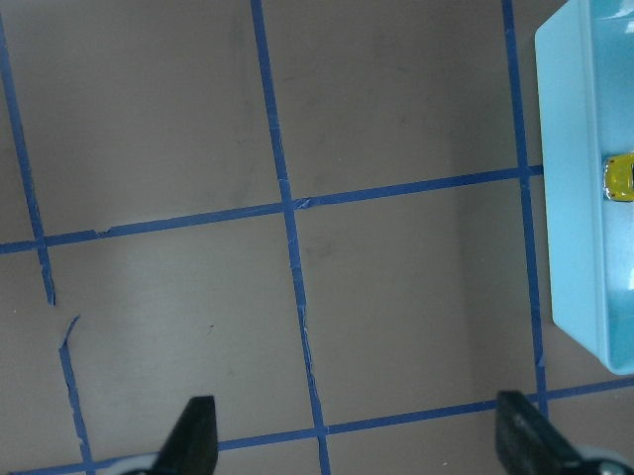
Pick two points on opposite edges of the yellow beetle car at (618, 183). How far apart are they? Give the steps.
True span ≈ 4.4 cm
Edge pixels: (618, 154), (618, 201)
Apparent span = 201 − 154 = 47 px
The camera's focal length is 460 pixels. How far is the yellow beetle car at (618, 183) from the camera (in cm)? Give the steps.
Depth = focal length × true span / apparent span = 460 × 4.4 / 47 = 43.1 cm
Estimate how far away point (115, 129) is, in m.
0.44
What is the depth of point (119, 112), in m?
0.44
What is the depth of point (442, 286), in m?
0.47
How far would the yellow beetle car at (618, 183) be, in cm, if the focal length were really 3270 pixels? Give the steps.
Depth = focal length × true span / apparent span = 3270 × 4.4 / 47 = 306.1 cm
